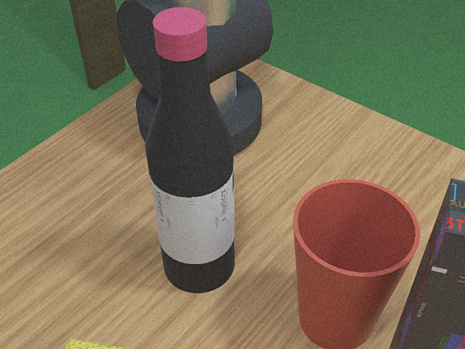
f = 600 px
[request] depth from camera for the cup at 349,243
[reply] roughly 0.446 m
[request] Compute the norm of the vector from the cup at 349,243 to point 335,201.
[reply] roughly 0.044 m
[request] Range to the bottle at 190,159?
[reply] roughly 0.379 m
[request] In this picture, how far from the camera is point 58,39?
[reply] roughly 2.432 m
[request] I'd like the distance from the camera to point 214,254.
[reply] roughly 0.452 m
